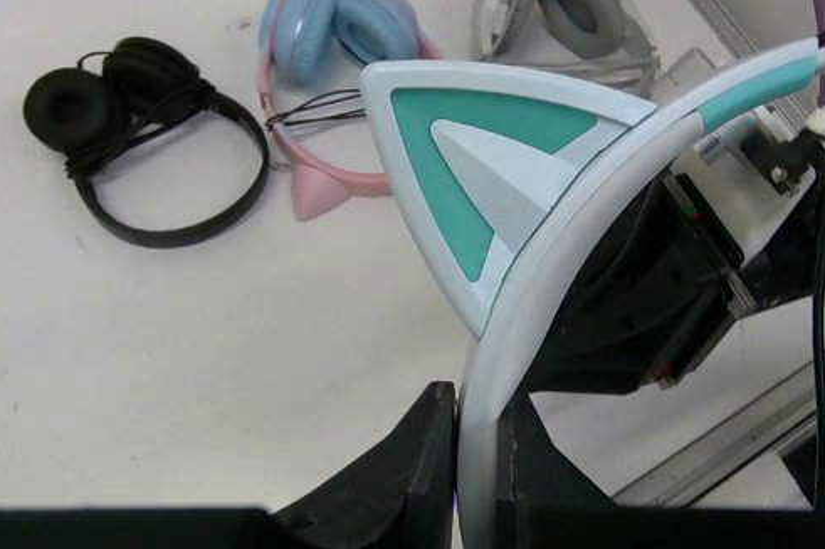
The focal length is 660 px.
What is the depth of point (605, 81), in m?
0.68
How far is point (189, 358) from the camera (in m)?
0.49
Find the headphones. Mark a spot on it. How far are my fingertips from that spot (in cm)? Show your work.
Where the fingertips would meet: at (478, 400), depth ≈ 14.9 cm
Headphones: at (86, 115), depth ≈ 50.1 cm
Ahead = object depth − fingertip depth = 50.1 − 14.9 = 35.2 cm
Right of the fingertips ≈ -31.5 cm
Down from the fingertips ≈ -17.9 cm
Distance = √(ahead² + right² + down²) = √(35.2² + (-31.5)² + (-17.9)²) = 50.5 cm
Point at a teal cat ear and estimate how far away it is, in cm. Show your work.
Position in the image: (481, 143)
Edge pixels: (367, 69), (550, 209)
Span in pixels = √((550 − 367)² + (209 − 69)²) = 230 px
Real span ≈ 3.9 cm
Depth = focal length × real span / span in pixels = 660 × 3.9 / 230 = 11.2 cm
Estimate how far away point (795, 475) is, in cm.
59.3
